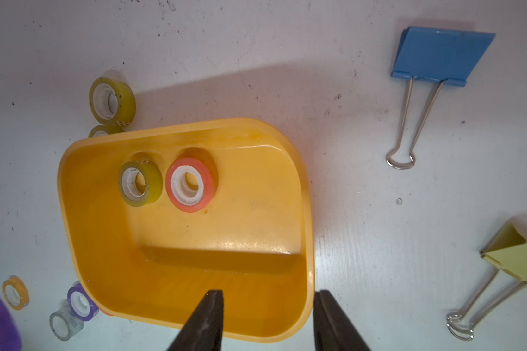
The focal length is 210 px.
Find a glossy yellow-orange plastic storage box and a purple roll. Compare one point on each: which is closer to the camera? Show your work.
Glossy yellow-orange plastic storage box: at (152, 254), depth: about 27.2 cm
Purple roll: at (85, 309), depth: about 32.5 cm
Depths: 27.2 < 32.5
Answer: glossy yellow-orange plastic storage box
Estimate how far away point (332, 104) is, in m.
0.192
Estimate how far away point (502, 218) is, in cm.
17.1
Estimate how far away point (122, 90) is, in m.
0.235
